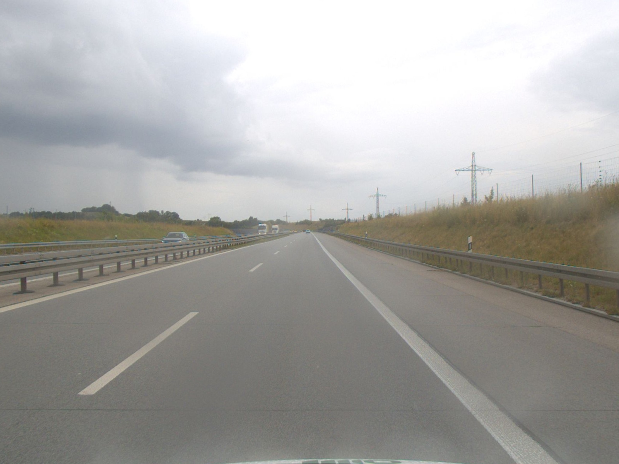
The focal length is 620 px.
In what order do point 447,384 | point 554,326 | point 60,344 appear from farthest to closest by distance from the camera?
point 554,326, point 60,344, point 447,384

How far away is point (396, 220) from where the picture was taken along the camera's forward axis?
219 ft

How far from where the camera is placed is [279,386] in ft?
20.4

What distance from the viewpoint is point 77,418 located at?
5.06 metres

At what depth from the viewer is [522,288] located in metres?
16.3

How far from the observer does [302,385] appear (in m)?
6.29

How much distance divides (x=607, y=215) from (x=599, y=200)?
3.91 ft

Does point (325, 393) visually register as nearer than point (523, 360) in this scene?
Yes

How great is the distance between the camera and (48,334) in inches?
361

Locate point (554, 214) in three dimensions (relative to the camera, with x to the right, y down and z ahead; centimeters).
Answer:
(915, -63, 2316)

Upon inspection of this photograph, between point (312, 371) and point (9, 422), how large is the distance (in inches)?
120

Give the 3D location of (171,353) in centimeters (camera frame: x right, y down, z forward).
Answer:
(-172, 145, 783)

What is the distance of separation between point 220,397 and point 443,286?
498 inches

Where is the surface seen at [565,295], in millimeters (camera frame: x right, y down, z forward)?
(5860, 1395, 14221)

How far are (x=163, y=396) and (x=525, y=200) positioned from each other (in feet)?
84.8

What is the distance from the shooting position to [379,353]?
313 inches

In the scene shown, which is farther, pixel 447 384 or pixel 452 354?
pixel 452 354

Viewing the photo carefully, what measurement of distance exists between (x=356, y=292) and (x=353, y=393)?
32.9 ft

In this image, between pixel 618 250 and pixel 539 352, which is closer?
pixel 539 352

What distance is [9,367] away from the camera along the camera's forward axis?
280 inches

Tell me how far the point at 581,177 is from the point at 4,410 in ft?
76.3

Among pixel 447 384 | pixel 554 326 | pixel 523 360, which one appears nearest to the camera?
pixel 447 384

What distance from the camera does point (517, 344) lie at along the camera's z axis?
850 cm
